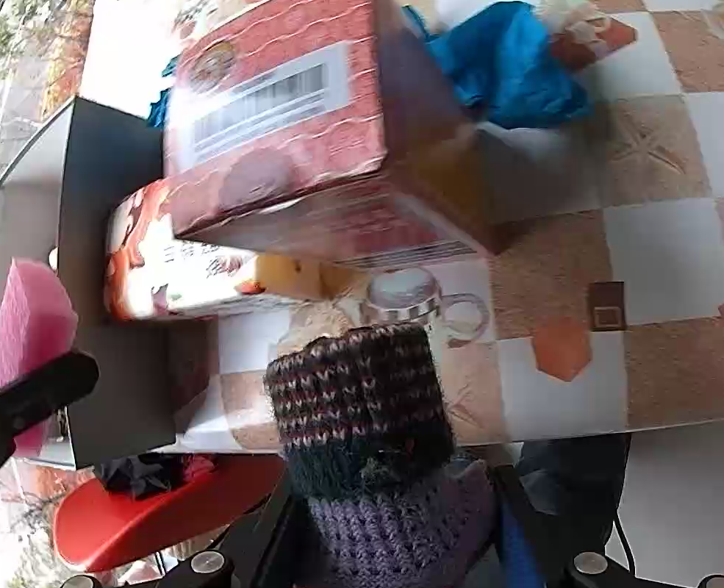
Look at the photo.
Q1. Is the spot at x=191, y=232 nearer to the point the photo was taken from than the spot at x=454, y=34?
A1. Yes

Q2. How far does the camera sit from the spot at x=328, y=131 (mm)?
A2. Maybe 111 mm.

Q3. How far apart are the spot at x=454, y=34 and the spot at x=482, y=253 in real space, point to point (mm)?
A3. Approximately 123 mm.

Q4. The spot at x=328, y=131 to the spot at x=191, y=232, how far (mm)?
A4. Looks like 55 mm.

